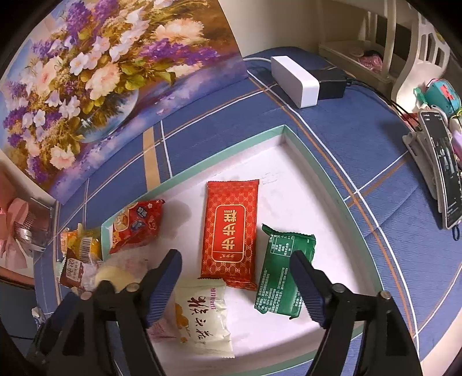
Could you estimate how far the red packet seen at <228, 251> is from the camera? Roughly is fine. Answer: 17 cm
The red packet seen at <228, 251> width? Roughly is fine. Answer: 5 cm
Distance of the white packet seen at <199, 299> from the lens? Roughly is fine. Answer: 15 cm
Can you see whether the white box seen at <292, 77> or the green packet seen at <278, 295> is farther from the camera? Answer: the white box
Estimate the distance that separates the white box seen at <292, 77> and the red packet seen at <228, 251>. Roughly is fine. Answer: 25 cm
